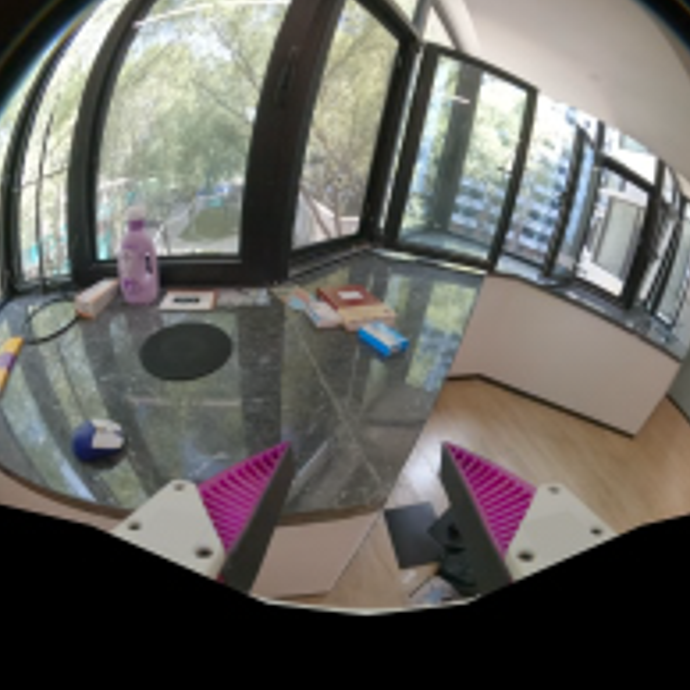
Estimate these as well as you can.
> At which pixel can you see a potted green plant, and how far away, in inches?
Potted green plant not found
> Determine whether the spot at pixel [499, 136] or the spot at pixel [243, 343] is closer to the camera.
spot at pixel [243, 343]
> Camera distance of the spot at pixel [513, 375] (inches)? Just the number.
81.7
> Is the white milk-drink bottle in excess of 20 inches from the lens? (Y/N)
No white milk-drink bottle in this image
